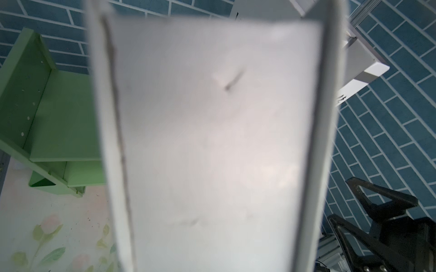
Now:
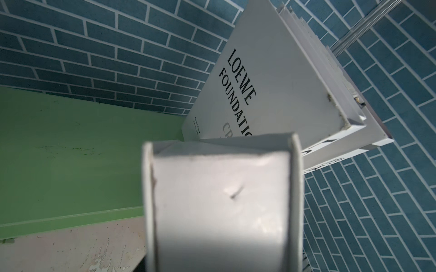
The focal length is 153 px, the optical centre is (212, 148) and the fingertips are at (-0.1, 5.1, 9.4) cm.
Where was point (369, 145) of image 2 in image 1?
[362, 73]
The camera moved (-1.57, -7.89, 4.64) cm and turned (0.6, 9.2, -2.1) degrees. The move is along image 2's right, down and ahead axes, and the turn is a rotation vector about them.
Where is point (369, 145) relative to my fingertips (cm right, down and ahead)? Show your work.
Same point in image 1: (362, 73)
Lens distortion: small, but non-square pixels can throw off triangulation
Estimated depth ≈ 18.3 cm
Right of the camera = (x - centre x) · depth / focal length = (369 - 212) · 18.3 / 153 = 18.8 cm
Down from the camera = (y - centre y) · depth / focal length = (145 - 148) · 18.3 / 153 = -0.4 cm
From the fingertips = (right, down, depth) - fingertips = (18.8, -0.4, 18.3) - (-0.1, 5.1, 9.4) = (18.9, -5.5, 8.9) cm
Would the fingertips close on that exact spot? no
